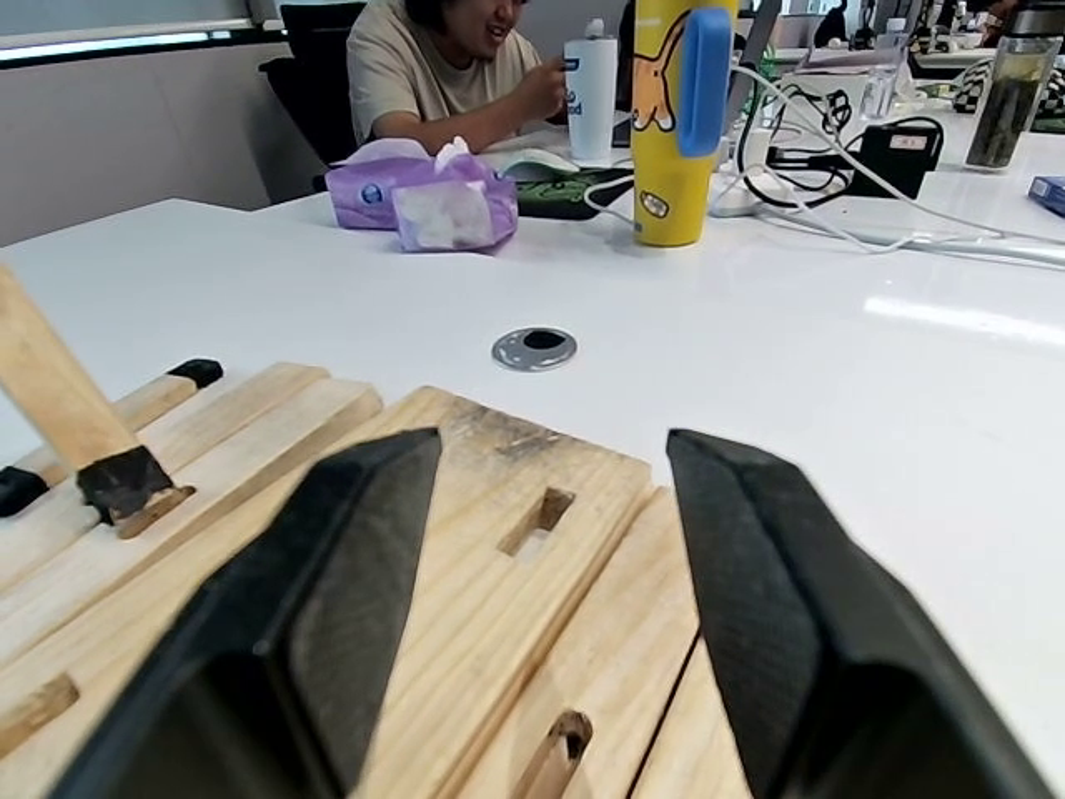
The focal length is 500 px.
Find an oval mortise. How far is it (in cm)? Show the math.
Pixel: (549, 773)
Opposite edges: (535, 749), (575, 772)
Span in the image = √((575 - 535)² + (772 - 749)²) = 46 px
True span ≈ 1.2 cm
Distance from the camera = focal length × true span / span in the image = 500 × 1.2 / 46 = 13.0 cm
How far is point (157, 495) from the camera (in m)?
0.210
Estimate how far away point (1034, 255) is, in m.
0.420
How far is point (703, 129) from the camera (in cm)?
39.9
